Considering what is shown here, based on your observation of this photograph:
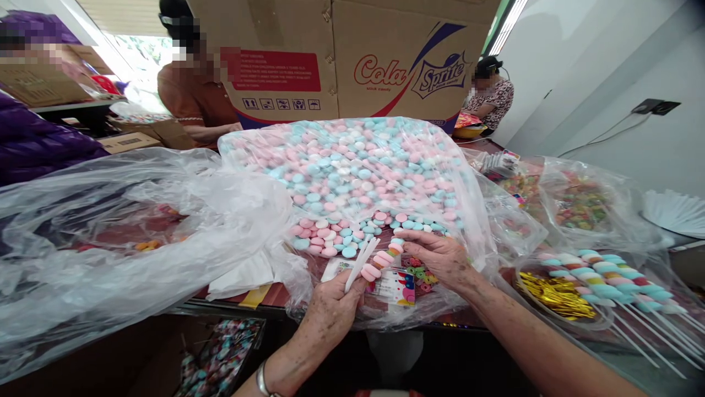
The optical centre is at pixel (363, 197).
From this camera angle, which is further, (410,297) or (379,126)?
(379,126)

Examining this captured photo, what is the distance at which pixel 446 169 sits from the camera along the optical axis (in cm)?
38.9

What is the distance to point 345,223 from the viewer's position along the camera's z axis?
346 millimetres

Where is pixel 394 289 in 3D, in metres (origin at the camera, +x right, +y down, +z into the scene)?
(0.051, 0.202, 0.286)

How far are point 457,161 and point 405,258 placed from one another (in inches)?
11.88

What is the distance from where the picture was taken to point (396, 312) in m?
0.260

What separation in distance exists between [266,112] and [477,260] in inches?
25.91

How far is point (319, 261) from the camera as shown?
327mm

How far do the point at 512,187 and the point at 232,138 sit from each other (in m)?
0.728

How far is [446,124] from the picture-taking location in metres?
0.598

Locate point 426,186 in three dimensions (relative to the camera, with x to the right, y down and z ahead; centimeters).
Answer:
(14.3, -3.5, 39.5)

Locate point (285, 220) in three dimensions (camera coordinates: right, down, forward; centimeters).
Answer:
(-11.7, 4.5, 26.1)

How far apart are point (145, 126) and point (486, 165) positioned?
2017 mm

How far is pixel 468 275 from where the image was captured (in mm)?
222

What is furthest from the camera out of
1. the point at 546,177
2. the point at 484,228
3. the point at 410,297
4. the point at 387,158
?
the point at 546,177

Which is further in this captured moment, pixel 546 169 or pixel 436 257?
pixel 546 169

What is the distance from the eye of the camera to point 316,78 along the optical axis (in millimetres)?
431

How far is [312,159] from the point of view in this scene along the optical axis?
34.4 centimetres

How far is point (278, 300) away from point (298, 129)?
0.408 meters

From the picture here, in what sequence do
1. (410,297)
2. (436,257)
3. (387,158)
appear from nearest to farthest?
(436,257), (410,297), (387,158)

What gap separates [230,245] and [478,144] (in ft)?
4.153

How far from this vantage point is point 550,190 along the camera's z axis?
44.9 centimetres
